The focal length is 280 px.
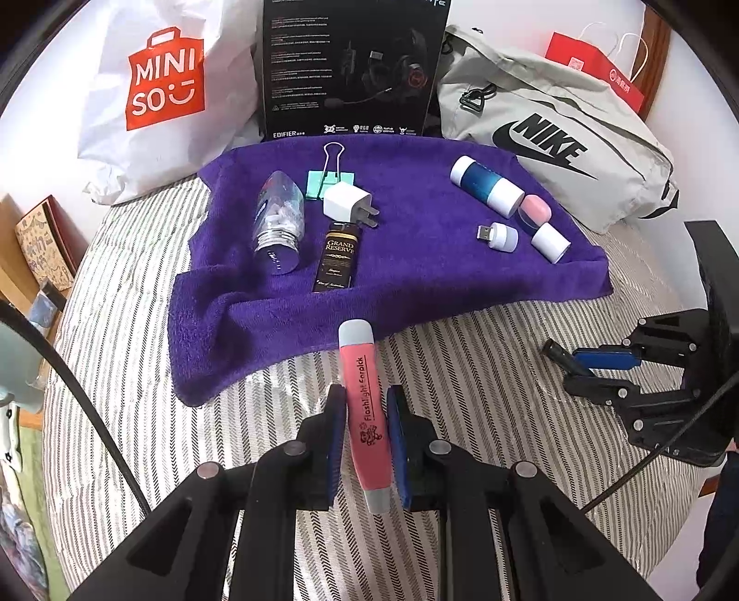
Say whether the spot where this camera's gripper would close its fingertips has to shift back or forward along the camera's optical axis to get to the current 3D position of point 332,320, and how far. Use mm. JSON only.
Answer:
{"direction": "forward", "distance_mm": 23}

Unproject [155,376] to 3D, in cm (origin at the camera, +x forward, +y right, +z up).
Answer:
(14.7, -13.8, -3.7)

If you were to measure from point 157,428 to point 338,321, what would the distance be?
0.435ft

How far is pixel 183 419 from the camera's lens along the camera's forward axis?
0.446ft

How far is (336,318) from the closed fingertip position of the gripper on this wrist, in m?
0.045

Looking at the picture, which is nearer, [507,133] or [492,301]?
[492,301]

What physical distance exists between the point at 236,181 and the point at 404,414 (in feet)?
0.760

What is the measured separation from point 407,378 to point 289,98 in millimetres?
327

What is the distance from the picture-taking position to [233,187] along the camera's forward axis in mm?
205

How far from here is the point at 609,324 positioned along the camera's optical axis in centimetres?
20.5

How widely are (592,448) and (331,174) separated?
1.015 ft

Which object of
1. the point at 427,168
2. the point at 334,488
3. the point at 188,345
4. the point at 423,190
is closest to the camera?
the point at 334,488

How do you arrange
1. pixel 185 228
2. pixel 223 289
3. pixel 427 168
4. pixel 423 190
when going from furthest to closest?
pixel 427 168 → pixel 423 190 → pixel 185 228 → pixel 223 289

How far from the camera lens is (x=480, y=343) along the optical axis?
0.597 ft

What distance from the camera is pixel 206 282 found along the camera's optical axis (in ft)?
0.432

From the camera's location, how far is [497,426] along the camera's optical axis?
0.153 metres

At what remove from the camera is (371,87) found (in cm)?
25.6

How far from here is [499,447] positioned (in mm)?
145

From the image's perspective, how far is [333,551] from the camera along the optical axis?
0.109 meters

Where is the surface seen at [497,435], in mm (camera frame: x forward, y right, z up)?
(150, 80, -70)

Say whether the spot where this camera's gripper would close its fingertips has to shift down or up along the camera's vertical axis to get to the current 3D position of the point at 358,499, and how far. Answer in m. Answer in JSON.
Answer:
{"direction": "down", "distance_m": 0.058}

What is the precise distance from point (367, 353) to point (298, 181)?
20.0 cm

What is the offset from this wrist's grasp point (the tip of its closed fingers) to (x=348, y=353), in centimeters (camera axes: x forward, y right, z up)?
(-0.5, -0.7, 2.0)

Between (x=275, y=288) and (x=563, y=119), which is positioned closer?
(x=275, y=288)

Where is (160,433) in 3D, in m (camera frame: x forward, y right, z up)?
(0.128, -0.124, -0.068)

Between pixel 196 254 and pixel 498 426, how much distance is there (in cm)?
21.8

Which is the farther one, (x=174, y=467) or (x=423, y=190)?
(x=423, y=190)
